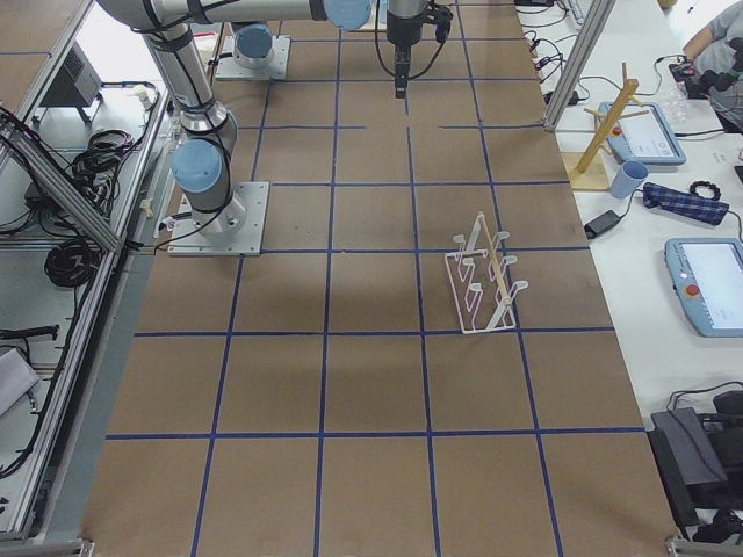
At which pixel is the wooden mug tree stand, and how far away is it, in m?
(583, 171), 1.397 m
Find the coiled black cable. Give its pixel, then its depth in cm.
(67, 265), 191.9 cm
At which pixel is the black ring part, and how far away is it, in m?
(716, 193), 1.354 m
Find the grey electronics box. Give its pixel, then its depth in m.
(78, 84), 2.197 m
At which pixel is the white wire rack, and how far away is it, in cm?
(484, 291), 111.8 cm
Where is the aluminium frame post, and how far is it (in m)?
(596, 22), 1.103 m
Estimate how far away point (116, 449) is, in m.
0.93
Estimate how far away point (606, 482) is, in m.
0.89
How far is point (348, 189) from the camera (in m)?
1.29
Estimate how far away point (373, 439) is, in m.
0.94
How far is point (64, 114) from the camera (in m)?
2.41
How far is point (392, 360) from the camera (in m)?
1.03
